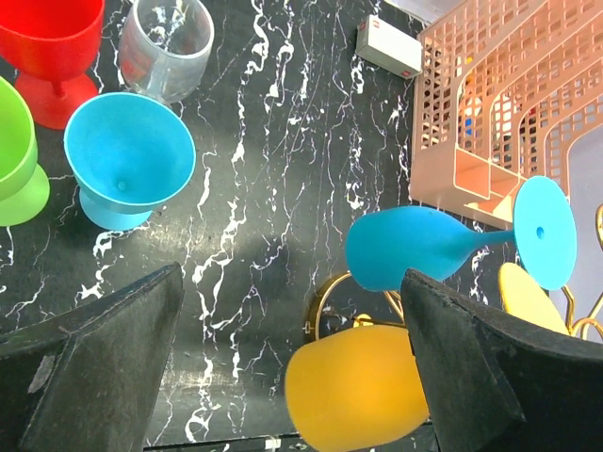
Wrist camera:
### With the small white box at x=382, y=44 as the goal, is the required motion of the blue bowl at x=128, y=146 to the left or to the right in the image?
Right.

### To reach the blue bowl at x=128, y=146, which vertical direction in the picture must the small white box at x=382, y=44 travel?
Down.

### Does sliding the small white box at x=382, y=44 across to the blue bowl at x=128, y=146 bring it closer to the camera or take it farther from the camera?
Closer.

### if the fingers only open to 4 cm, is the small white box at x=382, y=44 narrow enough for them? Write 1 for yes and 0 for no.
0

